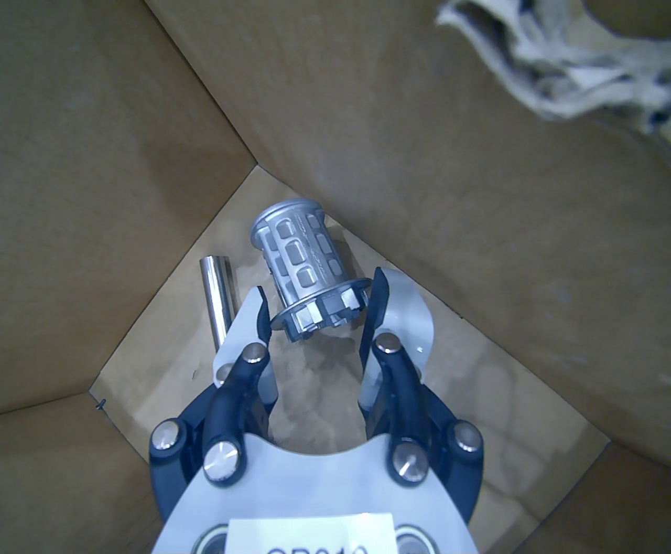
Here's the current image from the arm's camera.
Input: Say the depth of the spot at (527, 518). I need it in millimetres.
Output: 141 millimeters or so.
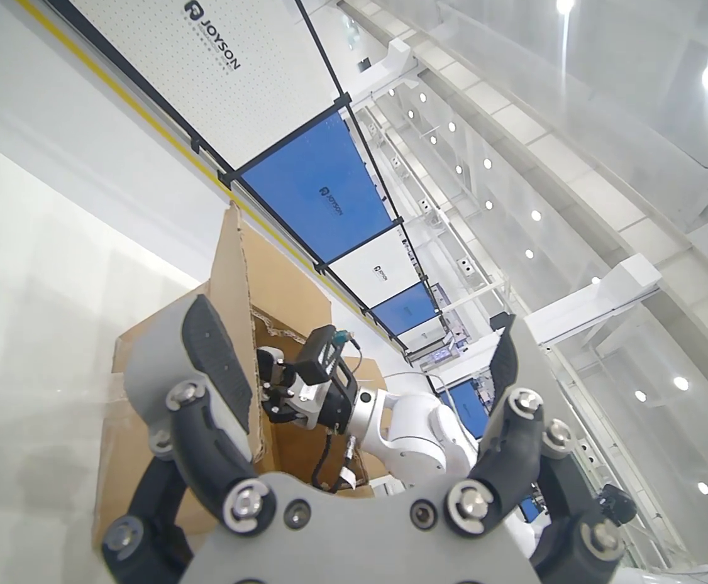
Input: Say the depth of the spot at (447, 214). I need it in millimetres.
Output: 10001 millimeters or so.
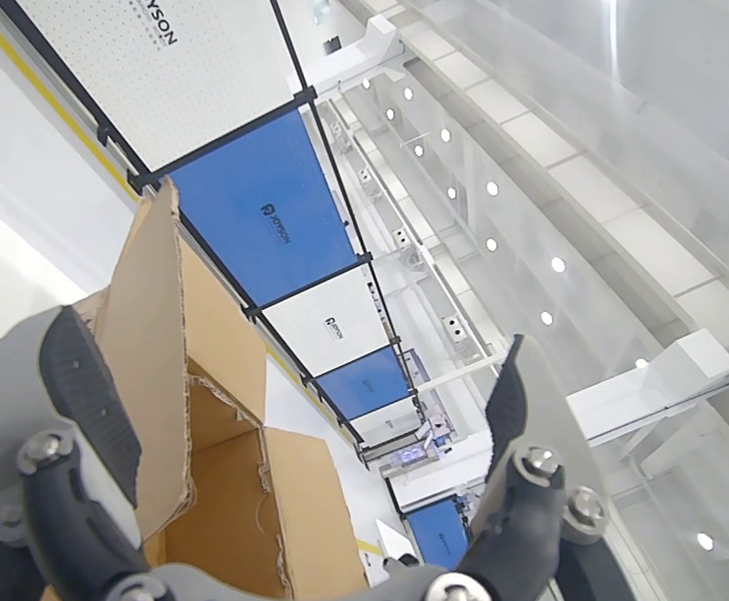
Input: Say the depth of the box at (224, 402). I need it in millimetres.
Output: 494 millimeters or so.
